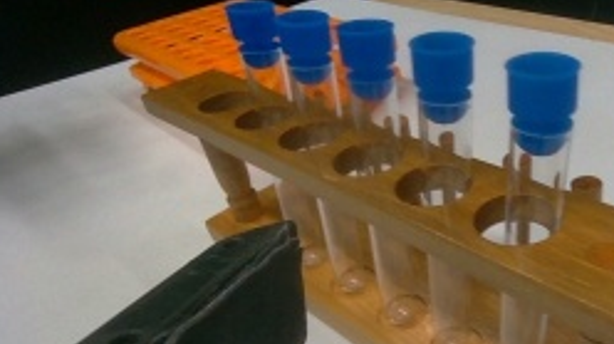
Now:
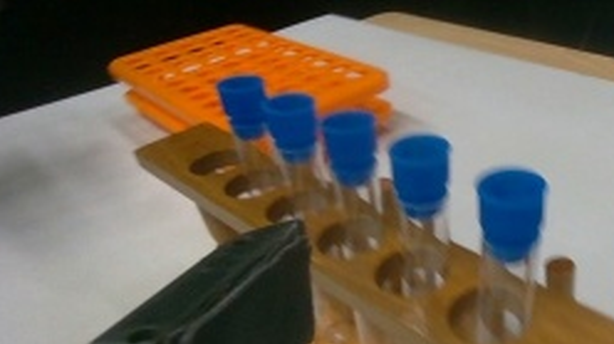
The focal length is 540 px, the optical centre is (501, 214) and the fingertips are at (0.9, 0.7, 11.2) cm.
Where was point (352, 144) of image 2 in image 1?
[372, 49]
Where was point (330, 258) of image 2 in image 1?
[347, 177]
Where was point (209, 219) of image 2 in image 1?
[218, 157]
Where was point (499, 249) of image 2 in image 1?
[530, 133]
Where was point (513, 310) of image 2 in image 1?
[541, 220]
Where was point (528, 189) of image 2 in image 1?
[563, 66]
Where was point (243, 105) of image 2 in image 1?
[254, 27]
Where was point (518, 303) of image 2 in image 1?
[548, 208]
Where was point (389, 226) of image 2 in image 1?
[408, 148]
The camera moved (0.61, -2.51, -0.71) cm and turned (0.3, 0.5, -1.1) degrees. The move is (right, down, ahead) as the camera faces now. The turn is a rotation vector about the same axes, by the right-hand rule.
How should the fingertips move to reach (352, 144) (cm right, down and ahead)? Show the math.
Match in image 1: (372, 49)
Lens distortion: small
Corrected for the turn = (372, 49) rotated by (-0.3, -0.5, 1.1) degrees = (370, 49)
Disparity in y = 49 - 144 = -95 px
Pixels from centre = 49 - 214 = -165 px
Depth = (focal length * move down - pixels from centre * move ahead) / disparity = (540 * (-2.51) - (-165) * (-0.71)) / (-95) = (-1355.4 - 117.15) / (-95) = -1472.55 / (-95) = 15.5 cm
Right of the camera = (x - centre x) * depth / focal length = (352 - 501) * 15.5 / 540 = -4.3 cm
Down from the camera = (y - centre y) * depth / focal length = (144 - 214) * 15.5 / 540 = -2.0 cm
Offset = (right, down, depth) - fingertips = (-4.3, -2.0, 15.5) - (0.9, 0.7, 11.2) = (-5.2, -2.7, 4.3) cm
If I closed now, would that point be between the fingertips? no
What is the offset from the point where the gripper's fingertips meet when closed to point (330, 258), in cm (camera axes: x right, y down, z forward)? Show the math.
Match in image 1: (347, 177)
Lens distortion: small
Corrected for the turn = (347, 177) rotated by (-0.3, -0.5, 1.1) degrees = (343, 177)
Disparity in y = 177 - 258 = -81 px
Pixels from centre = 177 - 214 = -37 px
Depth = (focal length * move down - pixels from centre * move ahead) / disparity = (540 * (-2.51) - (-37) * (-0.71)) / (-81) = (-1355.4 - 26.27) / (-81) = -1381.67 / (-81) = 17.1 cm
Right of the camera = (x - centre x) * depth / focal length = (330 - 501) * 17.1 / 540 = -5.4 cm
Down from the camera = (y - centre y) * depth / focal length = (258 - 214) * 17.1 / 540 = 1.4 cm
Offset = (right, down, depth) - fingertips = (-5.4, 1.4, 17.1) - (0.9, 0.7, 11.2) = (-6.3, 0.7, 5.9) cm
If I closed now, would that point be between the fingertips? no
